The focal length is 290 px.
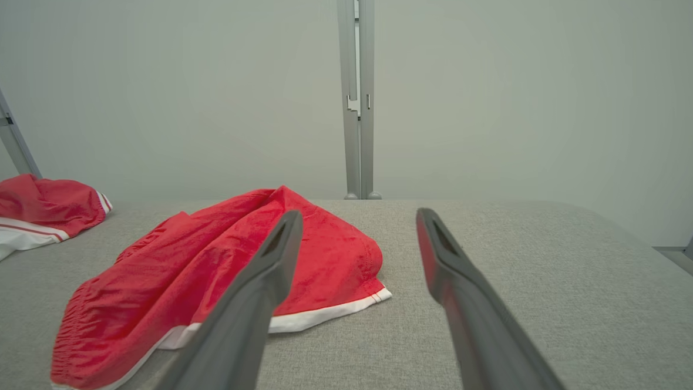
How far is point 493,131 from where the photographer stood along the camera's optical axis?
2.342ft

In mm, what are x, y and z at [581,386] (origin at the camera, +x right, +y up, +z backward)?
(173, -141, -203)

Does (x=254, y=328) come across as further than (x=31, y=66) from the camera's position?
No

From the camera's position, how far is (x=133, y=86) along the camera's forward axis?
28.85 inches

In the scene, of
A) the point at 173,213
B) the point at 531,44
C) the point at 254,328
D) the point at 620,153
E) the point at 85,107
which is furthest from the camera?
the point at 85,107

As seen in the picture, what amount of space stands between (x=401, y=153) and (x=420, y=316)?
553mm

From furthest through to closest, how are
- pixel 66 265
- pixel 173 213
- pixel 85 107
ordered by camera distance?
pixel 85 107, pixel 173 213, pixel 66 265

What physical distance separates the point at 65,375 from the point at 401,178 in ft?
2.347

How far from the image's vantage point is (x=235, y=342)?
0.063m

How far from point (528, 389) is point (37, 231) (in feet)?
1.977

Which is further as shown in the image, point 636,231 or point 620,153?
point 636,231

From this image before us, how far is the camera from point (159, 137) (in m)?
0.787

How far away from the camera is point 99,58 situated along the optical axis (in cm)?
70.9

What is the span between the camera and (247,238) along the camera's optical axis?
0.279 meters

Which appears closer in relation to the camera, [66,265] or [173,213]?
[66,265]

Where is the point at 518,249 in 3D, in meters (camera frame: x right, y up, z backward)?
(0.210, -0.066, -0.349)

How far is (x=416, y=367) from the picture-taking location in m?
0.220

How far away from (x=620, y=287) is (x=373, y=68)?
598 mm

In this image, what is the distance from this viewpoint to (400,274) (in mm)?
310

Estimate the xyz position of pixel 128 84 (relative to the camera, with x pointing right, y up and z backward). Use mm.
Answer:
(-561, 285, -731)

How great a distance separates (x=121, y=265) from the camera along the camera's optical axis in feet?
0.752

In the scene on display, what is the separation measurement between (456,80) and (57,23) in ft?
3.243

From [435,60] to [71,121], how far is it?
988 mm
